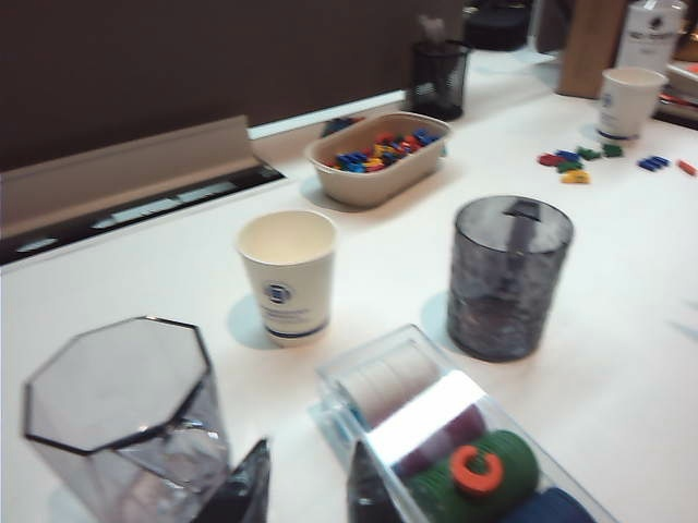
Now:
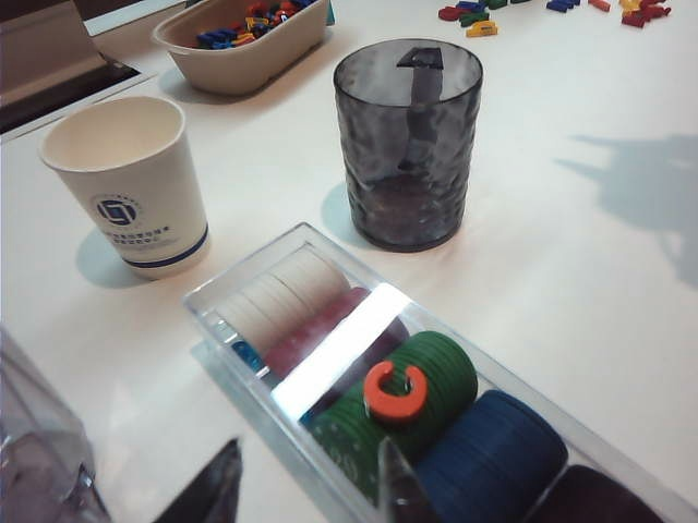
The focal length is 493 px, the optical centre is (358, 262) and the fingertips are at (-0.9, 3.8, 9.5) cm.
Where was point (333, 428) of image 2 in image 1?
[423, 490]
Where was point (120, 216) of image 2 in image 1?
[278, 297]
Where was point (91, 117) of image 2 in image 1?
[271, 221]
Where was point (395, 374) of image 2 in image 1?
[476, 458]
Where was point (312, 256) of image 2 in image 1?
[416, 352]
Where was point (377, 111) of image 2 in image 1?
[486, 251]
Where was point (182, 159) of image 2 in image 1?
[332, 263]
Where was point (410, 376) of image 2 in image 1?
[489, 462]
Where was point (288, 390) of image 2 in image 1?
[389, 452]
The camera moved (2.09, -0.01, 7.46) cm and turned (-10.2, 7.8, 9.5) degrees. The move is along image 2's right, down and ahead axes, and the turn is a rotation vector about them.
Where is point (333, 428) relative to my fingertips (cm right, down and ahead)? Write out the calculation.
Match in image 1: (423, 490)
Lens distortion: small
Corrected for the turn = (423, 490) rotated by (10.2, -7.8, -9.5) degrees = (381, 382)
Disparity in x = 381 - 333 = 48 px
Pixels from centre = 381 - 358 = 23 px
Depth = (focal length · move right - pixels from centre · move ahead) / disparity = (493 · 2.09 - 23 · 7.46) / 48 = (1030.37 - 171.58) / 48 = 858.79 / 48 = 17.9 cm
Right of the camera = (x - centre x) · depth / focal length = (333 - 358) · 17.9 / 493 = -0.9 cm
Down from the camera = (y - centre y) · depth / focal length = (428 - 262) · 17.9 / 493 = 6.0 cm
From the fingertips = (right, down, depth) - fingertips = (-0.9, 6.0, 17.9) - (-0.9, 3.8, 9.5) = (0.0, 2.2, 8.4) cm
If I closed now, would that point be between the fingertips? no
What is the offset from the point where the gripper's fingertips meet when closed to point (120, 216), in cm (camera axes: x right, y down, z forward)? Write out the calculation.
Match in image 1: (278, 297)
Lens distortion: small
Corrected for the turn = (278, 297) rotated by (10.2, -7.8, -9.5) degrees = (207, 228)
Disparity in x = 207 - 120 = 87 px
Pixels from centre = 207 - 358 = -151 px
Depth = (focal length · move right - pixels from centre · move ahead) / disparity = (493 · 2.09 - (-151) · 7.46) / 87 = (1030.37 - (-1126.46)) / 87 = 2156.83 / 87 = 24.8 cm
Right of the camera = (x - centre x) · depth / focal length = (120 - 358) · 24.8 / 493 = -12.0 cm
Down from the camera = (y - centre y) · depth / focal length = (216 - 262) · 24.8 / 493 = -2.3 cm
From the fingertips = (right, down, depth) - fingertips = (-12.0, -2.3, 24.8) - (-0.9, 3.8, 9.5) = (-11.1, -6.1, 15.3) cm
If I closed now, would that point be between the fingertips? no
